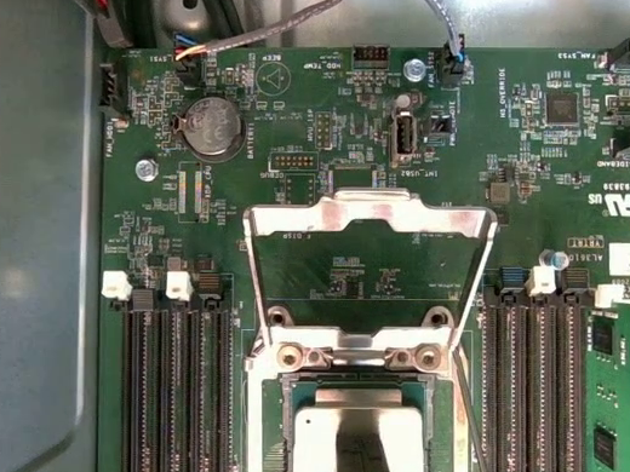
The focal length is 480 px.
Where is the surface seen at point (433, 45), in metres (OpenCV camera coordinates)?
(0.045, -0.073, 0.185)

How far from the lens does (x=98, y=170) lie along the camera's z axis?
0.172m

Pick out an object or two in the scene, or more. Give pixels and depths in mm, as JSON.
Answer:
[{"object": "cpu cover", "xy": [367, 213], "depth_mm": 115}, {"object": "green card", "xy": [616, 433], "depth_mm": 138}, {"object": "grey case wall", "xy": [16, 264], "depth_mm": 131}]

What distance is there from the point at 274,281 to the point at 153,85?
8.2cm

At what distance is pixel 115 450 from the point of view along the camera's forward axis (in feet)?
0.540

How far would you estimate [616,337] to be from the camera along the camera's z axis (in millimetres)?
139

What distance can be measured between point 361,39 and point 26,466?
18.0 cm

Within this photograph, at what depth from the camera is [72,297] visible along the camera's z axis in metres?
0.158

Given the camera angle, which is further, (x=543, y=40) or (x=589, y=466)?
(x=543, y=40)

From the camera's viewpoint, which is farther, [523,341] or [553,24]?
[553,24]

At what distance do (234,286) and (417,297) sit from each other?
64 millimetres

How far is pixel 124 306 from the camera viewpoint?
0.512 feet

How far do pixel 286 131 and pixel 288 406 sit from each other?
0.095 m

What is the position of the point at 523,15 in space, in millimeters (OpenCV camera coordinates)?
(81, -86, 185)

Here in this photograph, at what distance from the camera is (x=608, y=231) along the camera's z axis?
0.164 m

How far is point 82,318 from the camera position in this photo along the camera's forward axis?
0.533ft

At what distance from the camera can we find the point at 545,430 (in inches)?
6.15
